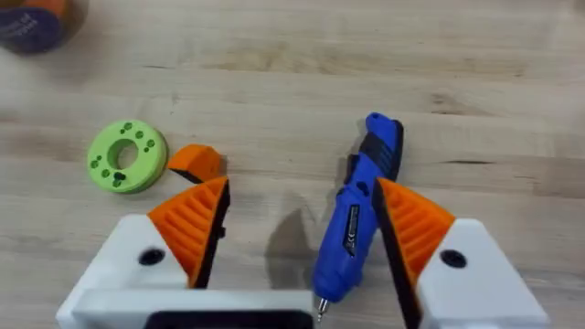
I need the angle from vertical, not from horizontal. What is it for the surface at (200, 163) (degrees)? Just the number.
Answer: 13
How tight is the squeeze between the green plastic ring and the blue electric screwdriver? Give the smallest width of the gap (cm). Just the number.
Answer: 19.7
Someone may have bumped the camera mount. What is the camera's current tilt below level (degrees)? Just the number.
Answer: 76
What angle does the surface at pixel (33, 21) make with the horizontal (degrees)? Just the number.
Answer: 87
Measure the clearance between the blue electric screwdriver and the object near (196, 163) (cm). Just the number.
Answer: 13.0
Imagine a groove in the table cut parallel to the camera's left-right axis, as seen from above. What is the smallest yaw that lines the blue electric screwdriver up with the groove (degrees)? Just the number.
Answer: 66
